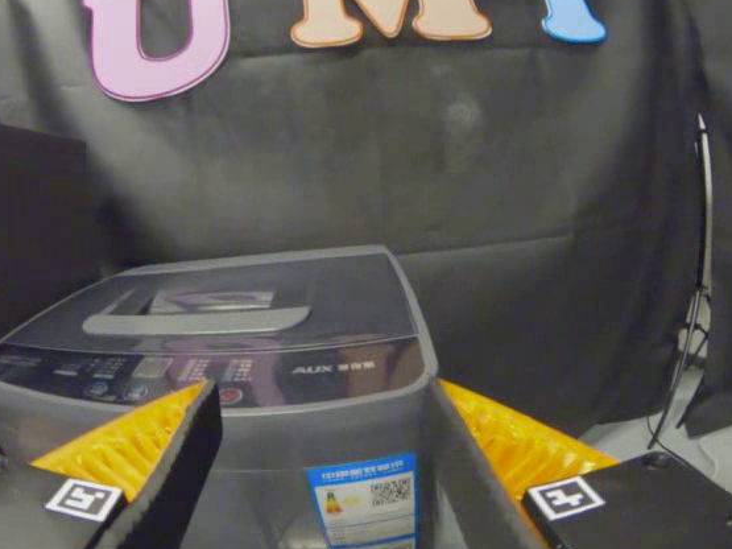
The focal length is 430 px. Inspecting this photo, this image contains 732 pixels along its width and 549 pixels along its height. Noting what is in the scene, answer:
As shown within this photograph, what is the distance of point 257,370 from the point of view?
0.847ft

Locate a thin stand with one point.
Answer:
(708, 215)

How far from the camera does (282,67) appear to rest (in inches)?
22.42

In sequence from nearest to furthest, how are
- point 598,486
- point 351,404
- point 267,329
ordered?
point 598,486, point 351,404, point 267,329

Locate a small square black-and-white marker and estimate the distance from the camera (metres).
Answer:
(83, 499), 0.062 metres

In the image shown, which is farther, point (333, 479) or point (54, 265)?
point (54, 265)

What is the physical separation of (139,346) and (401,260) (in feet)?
1.455

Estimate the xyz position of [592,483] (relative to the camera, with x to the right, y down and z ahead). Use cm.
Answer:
(5.0, 5.4, 7.4)

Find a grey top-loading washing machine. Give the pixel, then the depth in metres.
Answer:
[259,444], 0.216 metres

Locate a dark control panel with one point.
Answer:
(193,374)

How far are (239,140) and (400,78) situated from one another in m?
0.270

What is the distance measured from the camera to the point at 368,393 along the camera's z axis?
231 millimetres

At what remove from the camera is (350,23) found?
54.4 cm

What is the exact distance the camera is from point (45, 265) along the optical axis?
14.95 inches

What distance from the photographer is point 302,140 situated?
605 mm

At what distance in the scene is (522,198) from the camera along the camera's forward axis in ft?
2.155

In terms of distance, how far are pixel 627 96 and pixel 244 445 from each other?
0.837m

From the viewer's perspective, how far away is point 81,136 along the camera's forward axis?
56.7 cm

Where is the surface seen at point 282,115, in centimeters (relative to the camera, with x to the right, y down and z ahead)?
(-12.2, -26.9, 59.2)

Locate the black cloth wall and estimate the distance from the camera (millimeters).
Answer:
[536,165], 647 millimeters

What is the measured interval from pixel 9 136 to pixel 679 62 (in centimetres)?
114.7

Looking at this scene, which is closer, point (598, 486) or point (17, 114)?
point (598, 486)
